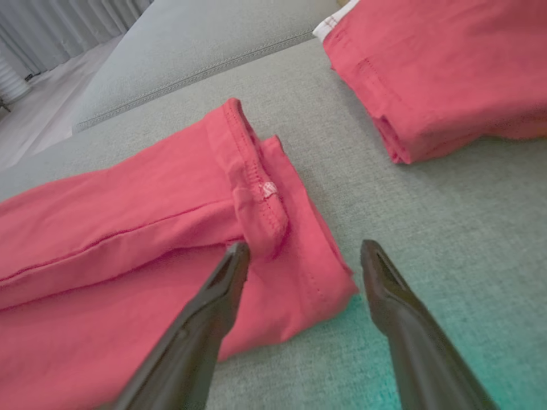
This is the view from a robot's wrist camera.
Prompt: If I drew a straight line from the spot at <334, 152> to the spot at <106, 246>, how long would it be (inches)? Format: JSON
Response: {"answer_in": 4.8}

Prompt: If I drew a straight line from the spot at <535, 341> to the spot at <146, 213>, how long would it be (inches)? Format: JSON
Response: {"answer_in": 6.2}

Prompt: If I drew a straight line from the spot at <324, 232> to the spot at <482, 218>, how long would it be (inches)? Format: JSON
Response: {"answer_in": 2.7}

